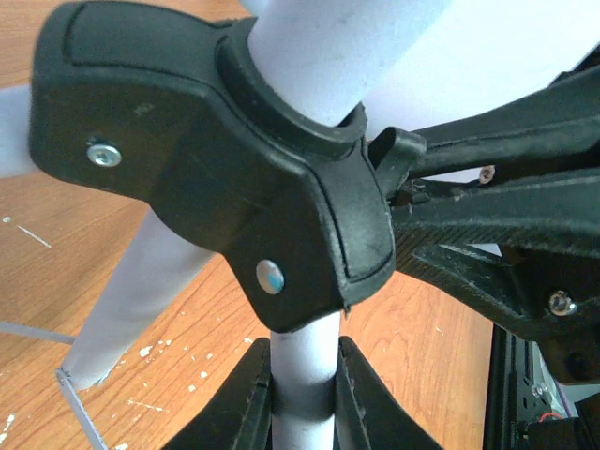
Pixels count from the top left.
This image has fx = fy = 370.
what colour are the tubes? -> they're a pale greyish white.
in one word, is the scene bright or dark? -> bright
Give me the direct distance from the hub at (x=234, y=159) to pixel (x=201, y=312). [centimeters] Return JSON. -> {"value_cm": 25.0}
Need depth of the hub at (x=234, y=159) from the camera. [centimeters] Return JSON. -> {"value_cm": 5.3}
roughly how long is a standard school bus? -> about 11 to 12 metres
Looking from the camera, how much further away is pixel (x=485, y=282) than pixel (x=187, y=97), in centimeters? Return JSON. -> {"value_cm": 5.0}
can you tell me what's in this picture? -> it's a close-up of a black plastic joint connecting some pale tubes, with dark gripper fingers around one tube and a wood-grain surface behind.
